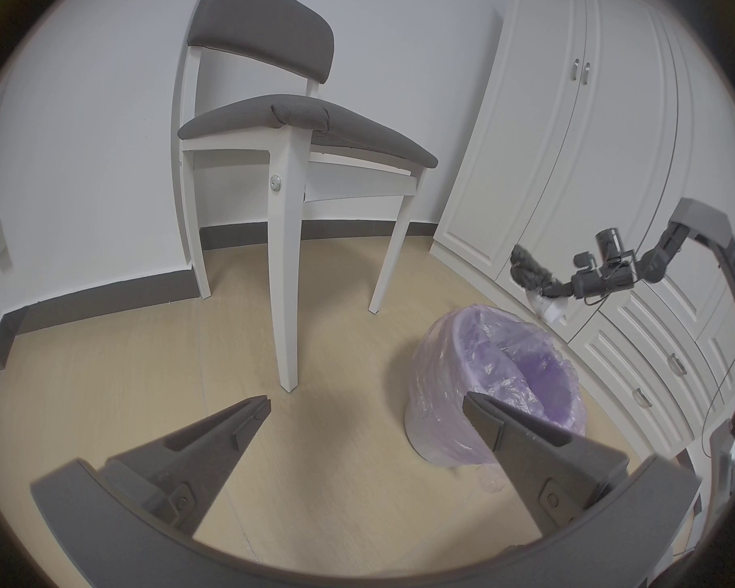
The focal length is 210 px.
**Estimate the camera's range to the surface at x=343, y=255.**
0.863 m

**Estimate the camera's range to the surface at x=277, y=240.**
0.194 m

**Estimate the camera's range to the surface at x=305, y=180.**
0.175 m

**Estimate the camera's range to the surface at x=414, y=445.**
0.331 m

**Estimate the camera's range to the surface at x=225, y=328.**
0.441 m

